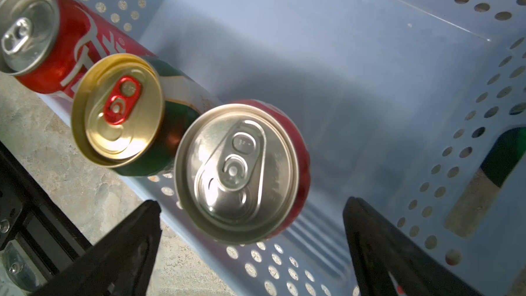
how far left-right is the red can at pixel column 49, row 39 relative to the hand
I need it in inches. Left: 4.7 inches.
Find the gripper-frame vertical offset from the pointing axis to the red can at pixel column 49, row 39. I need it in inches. Up: 3.1 inches.
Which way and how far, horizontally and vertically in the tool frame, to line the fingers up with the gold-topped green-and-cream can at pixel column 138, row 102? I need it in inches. Left: 2.4 inches and up: 2.0 inches.
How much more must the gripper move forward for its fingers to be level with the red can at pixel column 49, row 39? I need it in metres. 0.062 metres.
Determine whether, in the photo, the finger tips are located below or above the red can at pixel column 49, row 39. Below.
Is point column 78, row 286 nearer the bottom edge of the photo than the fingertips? Yes.
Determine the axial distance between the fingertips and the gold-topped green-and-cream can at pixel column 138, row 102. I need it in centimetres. 3.7 centimetres.
